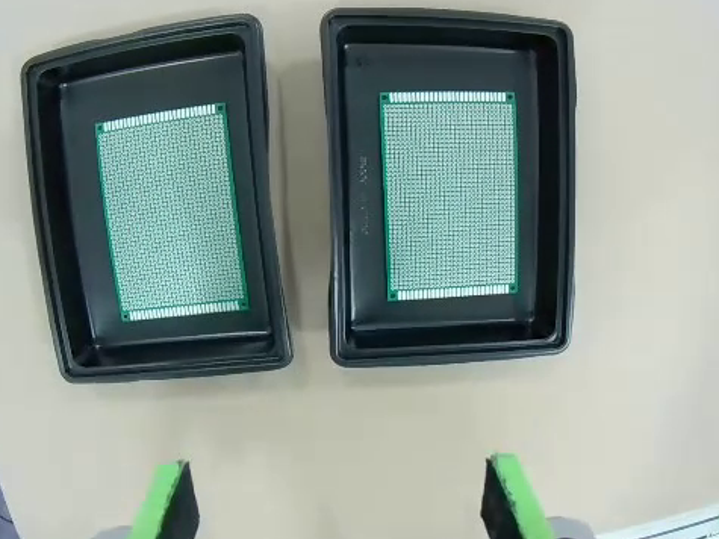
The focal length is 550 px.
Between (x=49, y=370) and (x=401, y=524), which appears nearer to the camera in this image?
(x=49, y=370)

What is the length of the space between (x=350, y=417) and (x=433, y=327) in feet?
0.253

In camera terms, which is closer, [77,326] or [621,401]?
[77,326]

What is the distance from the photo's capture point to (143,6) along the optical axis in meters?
0.276

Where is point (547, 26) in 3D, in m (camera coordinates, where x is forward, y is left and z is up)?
(0.266, -0.103, 0.133)

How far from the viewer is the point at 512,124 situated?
303mm

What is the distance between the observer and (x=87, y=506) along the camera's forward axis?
333 millimetres

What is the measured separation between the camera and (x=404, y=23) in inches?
10.25

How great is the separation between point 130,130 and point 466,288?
218 millimetres

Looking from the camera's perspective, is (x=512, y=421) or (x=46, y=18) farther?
(x=512, y=421)

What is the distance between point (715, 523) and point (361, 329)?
59.0 cm

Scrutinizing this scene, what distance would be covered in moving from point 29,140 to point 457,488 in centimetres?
34.5

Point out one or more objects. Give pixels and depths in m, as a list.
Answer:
- tray (348, 190): 0.296 m

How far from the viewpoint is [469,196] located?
30.9 cm

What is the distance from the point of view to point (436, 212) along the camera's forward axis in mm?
310

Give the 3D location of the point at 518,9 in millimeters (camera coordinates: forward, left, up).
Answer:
(292, -95, 156)

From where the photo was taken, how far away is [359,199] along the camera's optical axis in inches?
11.99

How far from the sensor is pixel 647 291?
330 mm
